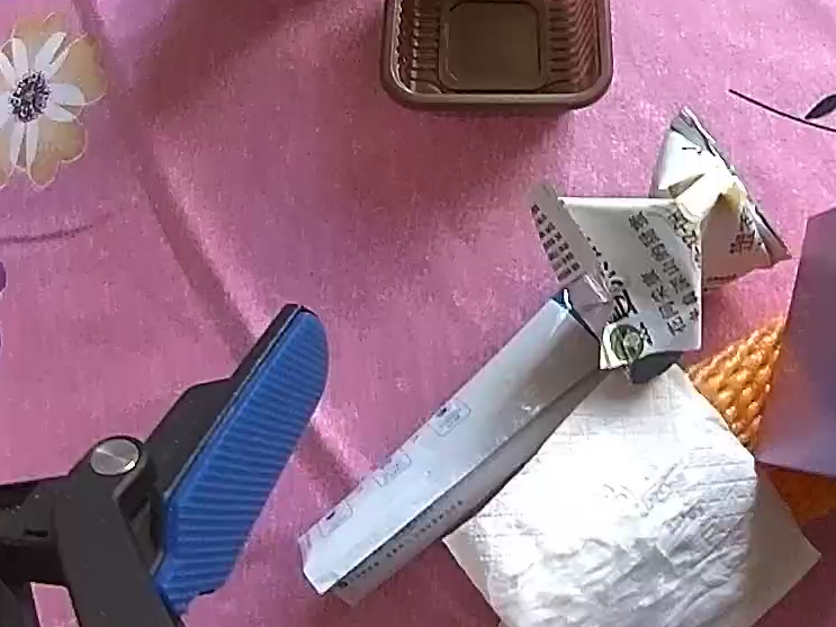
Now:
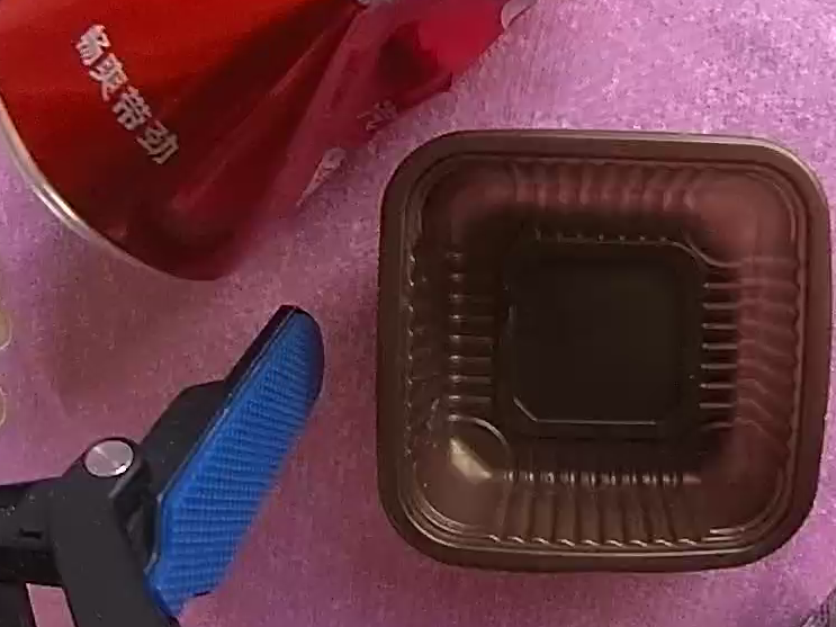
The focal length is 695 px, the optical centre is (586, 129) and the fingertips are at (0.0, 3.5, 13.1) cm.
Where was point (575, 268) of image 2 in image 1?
[479, 4]
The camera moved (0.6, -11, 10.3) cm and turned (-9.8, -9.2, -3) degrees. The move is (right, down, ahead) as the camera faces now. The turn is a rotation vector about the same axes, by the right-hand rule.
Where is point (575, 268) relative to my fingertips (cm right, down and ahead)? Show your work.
Same point in image 1: (479, 4)
Lens distortion: small
Corrected for the turn = (479, 4) rotated by (9.8, 9.2, 3) degrees = (599, -125)
Parallax in y = -125 - 268 = -393 px
Pixels from centre = -125 - 129 = -254 px
Depth = (focal length * move down - pixels from centre * move ahead) / parallax = (695 * (-11) - (-254) * 10.3) / (-393) = (-7645 - (-2616.2)) / (-393) = -5028.8 / (-393) = 12.8 cm
Right of the camera = (x - centre x) * depth / focal length = (575 - 586) * 12.8 / 695 = -0.2 cm
Down from the camera = (y - centre y) * depth / focal length = (268 - 129) * 12.8 / 695 = 2.6 cm
From the fingertips = (right, down, depth) - fingertips = (-0.2, 2.6, 12.8) - (0.0, 3.5, 13.1) = (-0.2, -0.9, -0.3) cm
Between the fingers? yes
